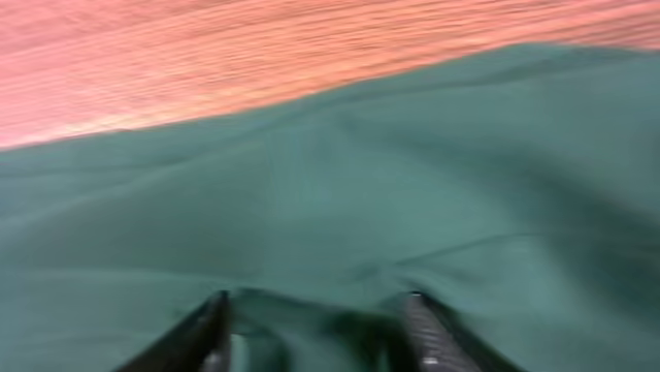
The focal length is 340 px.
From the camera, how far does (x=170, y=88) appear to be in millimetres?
130

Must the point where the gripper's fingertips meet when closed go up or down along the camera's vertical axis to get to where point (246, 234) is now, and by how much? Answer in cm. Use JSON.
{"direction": "up", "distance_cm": 1.9}

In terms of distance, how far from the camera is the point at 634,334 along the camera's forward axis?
0.09m

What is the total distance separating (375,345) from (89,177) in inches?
4.56

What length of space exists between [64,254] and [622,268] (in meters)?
0.18

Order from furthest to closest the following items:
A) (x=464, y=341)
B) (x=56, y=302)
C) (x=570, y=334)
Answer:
(x=56, y=302), (x=570, y=334), (x=464, y=341)

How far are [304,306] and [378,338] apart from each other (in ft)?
0.08

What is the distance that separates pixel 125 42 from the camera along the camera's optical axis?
13.7 centimetres

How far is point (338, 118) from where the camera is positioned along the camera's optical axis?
11.4 centimetres

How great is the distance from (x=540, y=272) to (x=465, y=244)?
0.87 inches

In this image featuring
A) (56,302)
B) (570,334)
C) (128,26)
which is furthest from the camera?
(128,26)

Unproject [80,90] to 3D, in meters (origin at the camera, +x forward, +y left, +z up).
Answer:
(0.135, 0.100, 0.038)

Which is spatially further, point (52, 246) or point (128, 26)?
point (128, 26)

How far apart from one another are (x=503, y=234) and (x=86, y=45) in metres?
0.17

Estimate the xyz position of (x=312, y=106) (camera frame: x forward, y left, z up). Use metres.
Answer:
(0.119, 0.005, 0.028)

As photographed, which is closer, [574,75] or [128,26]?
[574,75]

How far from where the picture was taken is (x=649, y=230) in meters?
0.09

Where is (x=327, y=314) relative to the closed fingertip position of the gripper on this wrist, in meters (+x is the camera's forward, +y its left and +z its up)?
(0.007, 0.000, -0.005)

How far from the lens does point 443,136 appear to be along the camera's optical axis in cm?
10.6

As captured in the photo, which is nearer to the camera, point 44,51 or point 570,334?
point 570,334

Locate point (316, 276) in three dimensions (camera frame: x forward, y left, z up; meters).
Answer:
(0.104, 0.003, -0.028)

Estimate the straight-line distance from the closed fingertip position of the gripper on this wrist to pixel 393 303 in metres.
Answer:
0.02

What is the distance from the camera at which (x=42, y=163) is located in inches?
5.02

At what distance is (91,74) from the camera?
0.445 ft

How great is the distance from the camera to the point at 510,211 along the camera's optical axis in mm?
100

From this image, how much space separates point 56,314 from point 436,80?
0.15 m

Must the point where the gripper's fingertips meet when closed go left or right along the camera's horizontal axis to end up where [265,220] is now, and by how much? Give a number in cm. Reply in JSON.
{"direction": "left", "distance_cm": 2.0}
